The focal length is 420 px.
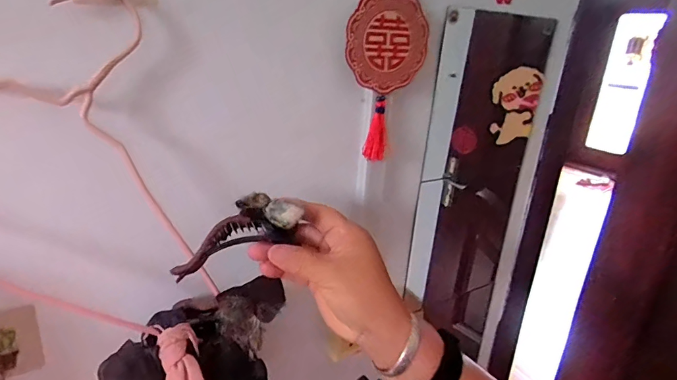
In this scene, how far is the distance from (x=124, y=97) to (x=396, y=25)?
26.1 cm

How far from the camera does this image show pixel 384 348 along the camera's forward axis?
1.117 ft

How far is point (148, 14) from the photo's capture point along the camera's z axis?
337 mm

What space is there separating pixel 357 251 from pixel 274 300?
101 mm

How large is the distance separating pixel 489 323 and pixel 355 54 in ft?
1.745

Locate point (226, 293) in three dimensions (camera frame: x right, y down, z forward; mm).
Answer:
(-103, 95, 387)

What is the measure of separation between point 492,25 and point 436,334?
0.806 metres

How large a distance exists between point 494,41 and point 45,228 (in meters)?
0.922

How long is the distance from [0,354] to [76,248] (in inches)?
3.92

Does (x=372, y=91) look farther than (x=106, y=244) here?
Yes

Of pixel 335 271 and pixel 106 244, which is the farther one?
pixel 106 244

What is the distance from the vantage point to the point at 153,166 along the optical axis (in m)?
0.378

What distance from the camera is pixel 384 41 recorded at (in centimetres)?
42.4

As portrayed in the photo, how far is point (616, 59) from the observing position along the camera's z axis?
985 mm

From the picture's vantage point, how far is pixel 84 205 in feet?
1.258

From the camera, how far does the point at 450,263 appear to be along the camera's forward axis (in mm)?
1299

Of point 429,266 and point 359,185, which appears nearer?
point 359,185

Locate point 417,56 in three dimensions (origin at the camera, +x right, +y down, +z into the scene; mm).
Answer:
(82, -140, 440)

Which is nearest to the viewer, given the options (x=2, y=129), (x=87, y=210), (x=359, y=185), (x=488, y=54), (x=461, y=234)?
(x=2, y=129)

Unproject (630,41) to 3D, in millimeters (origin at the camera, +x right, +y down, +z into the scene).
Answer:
(605, -307, 875)

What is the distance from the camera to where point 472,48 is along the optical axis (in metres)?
1.024

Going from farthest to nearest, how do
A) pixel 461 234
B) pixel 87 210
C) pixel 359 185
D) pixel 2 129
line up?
pixel 461 234, pixel 359 185, pixel 87 210, pixel 2 129

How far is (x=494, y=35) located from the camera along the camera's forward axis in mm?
948
